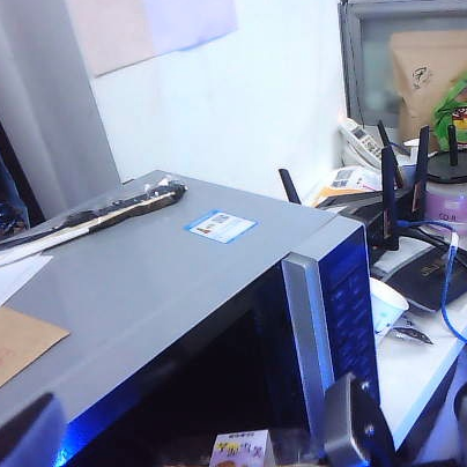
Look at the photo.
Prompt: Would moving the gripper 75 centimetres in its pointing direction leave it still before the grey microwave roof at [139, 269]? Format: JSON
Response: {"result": false}

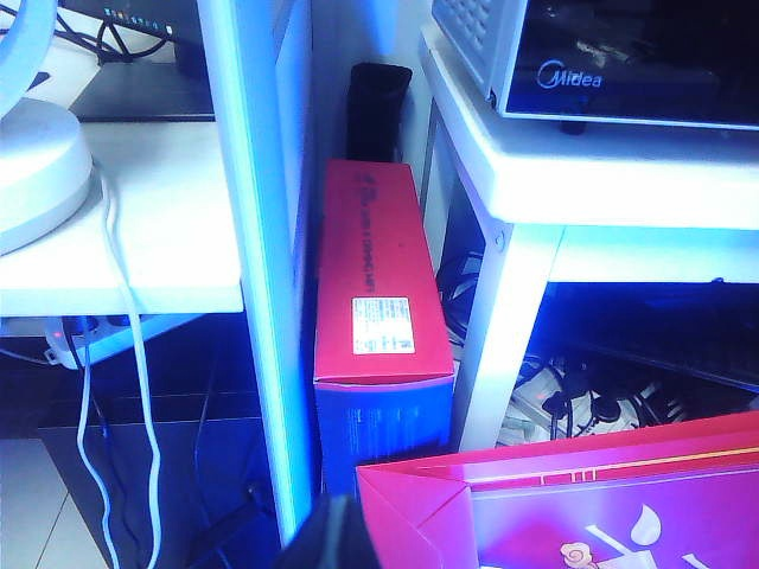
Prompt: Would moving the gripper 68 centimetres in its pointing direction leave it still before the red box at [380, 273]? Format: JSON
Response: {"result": false}

